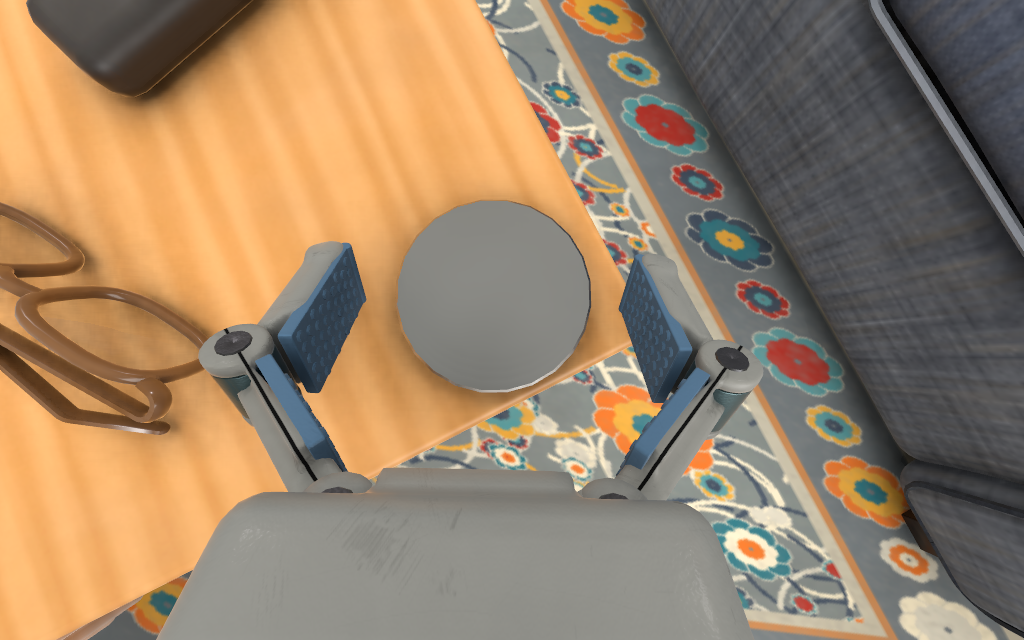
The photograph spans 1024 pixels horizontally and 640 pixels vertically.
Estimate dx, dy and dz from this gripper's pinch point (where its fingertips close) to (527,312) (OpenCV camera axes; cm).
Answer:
(1.2, 1.2, 1.1)

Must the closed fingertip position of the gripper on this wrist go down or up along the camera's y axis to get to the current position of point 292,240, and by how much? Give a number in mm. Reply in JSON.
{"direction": "up", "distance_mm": 19}

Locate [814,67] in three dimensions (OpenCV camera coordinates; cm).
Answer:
(33.0, -27.5, 41.6)

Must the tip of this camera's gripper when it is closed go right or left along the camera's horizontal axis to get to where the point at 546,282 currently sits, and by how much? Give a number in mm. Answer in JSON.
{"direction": "right", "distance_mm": 20}

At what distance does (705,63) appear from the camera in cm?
54.5

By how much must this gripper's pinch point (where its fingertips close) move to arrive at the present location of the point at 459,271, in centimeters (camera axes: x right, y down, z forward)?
(-1.4, -0.4, 1.2)

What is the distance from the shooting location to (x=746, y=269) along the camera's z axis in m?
0.637

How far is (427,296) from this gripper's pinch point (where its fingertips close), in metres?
0.029

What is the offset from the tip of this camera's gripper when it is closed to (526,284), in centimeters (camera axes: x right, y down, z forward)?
(1.2, 0.1, 1.2)

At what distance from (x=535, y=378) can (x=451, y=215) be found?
0.233 feet

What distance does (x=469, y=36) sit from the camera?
0.174 m

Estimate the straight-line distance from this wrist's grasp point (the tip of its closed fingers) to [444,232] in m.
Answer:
0.030

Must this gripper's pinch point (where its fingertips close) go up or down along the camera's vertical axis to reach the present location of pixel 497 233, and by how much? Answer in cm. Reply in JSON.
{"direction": "up", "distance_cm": 1.9}

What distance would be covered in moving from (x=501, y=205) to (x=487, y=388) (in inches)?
2.80

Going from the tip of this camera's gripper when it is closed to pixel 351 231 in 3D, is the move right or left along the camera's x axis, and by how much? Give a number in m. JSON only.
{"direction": "left", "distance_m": 0.063}

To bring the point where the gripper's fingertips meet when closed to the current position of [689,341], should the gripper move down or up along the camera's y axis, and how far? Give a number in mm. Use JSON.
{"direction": "down", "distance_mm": 21}

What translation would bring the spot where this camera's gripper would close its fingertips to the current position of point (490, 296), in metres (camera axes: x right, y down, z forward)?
(-0.002, 0.006, 0.011)

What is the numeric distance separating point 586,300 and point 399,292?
7.2 cm

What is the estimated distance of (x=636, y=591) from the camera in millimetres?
47

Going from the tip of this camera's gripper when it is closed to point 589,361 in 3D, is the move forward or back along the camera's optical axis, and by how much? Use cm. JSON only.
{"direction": "forward", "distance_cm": 2.6}
